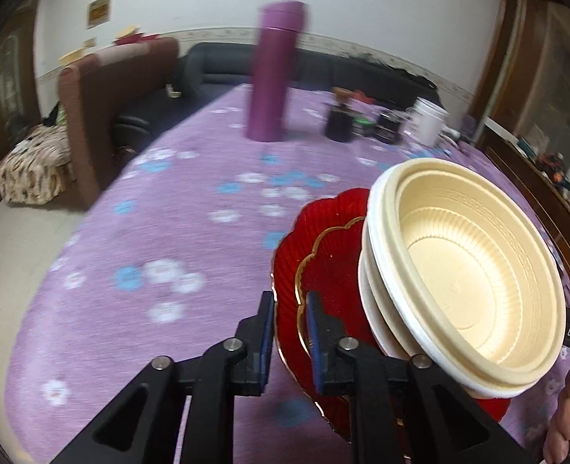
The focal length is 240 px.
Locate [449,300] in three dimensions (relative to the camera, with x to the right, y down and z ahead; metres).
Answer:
(0.107, 0.045, 0.124)

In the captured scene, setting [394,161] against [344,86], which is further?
[344,86]

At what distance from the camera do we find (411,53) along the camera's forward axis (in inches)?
47.06

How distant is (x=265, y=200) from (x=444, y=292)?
192 mm

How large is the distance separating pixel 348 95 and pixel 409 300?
1.291 ft

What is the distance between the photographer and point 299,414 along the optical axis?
0.379 ft

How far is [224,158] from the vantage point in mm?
297

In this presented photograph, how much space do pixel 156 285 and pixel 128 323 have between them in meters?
0.039

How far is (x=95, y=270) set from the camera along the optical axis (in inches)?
6.03

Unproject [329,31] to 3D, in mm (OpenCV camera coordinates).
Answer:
(295, -1391, 1192)

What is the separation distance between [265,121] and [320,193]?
0.146 metres

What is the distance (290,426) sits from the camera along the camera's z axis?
10.9cm

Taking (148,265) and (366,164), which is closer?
(148,265)

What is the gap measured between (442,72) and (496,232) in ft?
6.448

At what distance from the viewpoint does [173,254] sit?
0.184 meters

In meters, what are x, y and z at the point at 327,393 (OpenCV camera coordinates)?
(0.013, 0.051, 0.062)

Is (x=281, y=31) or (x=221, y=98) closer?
(x=281, y=31)

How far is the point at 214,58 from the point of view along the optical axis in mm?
1188

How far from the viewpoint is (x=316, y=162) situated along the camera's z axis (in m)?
0.328

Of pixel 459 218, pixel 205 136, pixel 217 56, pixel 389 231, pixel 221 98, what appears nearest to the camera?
pixel 389 231

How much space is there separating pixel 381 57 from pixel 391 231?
1.838m

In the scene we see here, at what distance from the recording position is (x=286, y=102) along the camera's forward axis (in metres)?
0.321

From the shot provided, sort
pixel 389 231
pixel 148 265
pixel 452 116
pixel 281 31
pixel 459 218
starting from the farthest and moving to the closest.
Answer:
1. pixel 452 116
2. pixel 281 31
3. pixel 148 265
4. pixel 459 218
5. pixel 389 231
